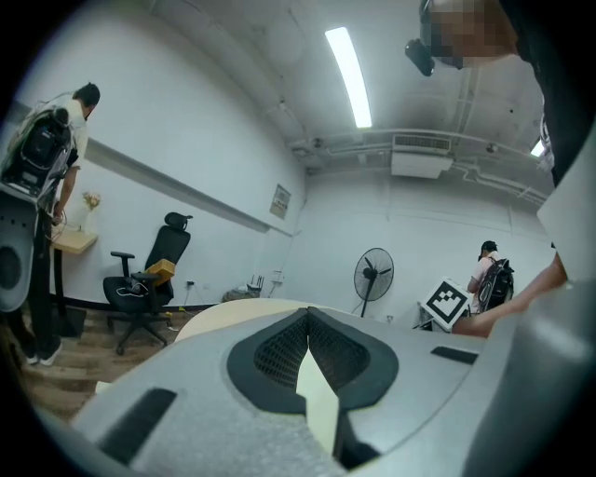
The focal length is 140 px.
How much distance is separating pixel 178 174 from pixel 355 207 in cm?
265.4

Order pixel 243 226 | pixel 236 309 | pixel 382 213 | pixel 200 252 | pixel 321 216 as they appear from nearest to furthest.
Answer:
pixel 236 309 < pixel 200 252 < pixel 243 226 < pixel 382 213 < pixel 321 216

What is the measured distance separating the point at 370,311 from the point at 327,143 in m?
3.023

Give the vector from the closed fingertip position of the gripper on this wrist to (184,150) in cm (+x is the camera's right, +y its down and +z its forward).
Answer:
(-117.9, -93.9, 93.3)

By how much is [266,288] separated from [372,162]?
3.241 metres

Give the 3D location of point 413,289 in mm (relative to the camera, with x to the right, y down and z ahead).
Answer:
(1765, 810, 1806)

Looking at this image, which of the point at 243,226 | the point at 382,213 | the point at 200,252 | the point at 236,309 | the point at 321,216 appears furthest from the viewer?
the point at 321,216

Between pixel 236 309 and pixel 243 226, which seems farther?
pixel 243 226

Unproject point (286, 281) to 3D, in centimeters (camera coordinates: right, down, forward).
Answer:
(-29.5, 88.5, 275.8)

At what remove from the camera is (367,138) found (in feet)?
6.475

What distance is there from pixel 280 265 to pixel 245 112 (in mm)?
2606

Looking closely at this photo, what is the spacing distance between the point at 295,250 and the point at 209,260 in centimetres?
161.2

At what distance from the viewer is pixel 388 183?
231.0 centimetres

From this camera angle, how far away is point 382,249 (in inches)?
79.22

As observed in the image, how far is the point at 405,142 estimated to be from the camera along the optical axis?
149.0 centimetres

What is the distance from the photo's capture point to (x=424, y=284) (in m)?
1.741

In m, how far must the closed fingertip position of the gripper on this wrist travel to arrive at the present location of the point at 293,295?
2.739

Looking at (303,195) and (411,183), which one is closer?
(411,183)

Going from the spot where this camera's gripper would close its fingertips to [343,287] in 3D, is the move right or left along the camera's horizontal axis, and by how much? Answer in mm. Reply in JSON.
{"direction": "right", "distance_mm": 714}

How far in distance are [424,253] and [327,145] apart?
2.527 metres

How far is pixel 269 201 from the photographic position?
87.08 inches

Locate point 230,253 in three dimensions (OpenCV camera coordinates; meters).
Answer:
(-0.999, 0.225, 1.866)

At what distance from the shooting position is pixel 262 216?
213.5 centimetres

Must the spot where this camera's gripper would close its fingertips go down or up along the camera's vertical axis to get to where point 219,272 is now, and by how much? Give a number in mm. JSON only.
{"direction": "down", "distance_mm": 420}

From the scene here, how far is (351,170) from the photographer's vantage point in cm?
264.7

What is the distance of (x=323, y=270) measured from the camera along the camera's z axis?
98.43 inches
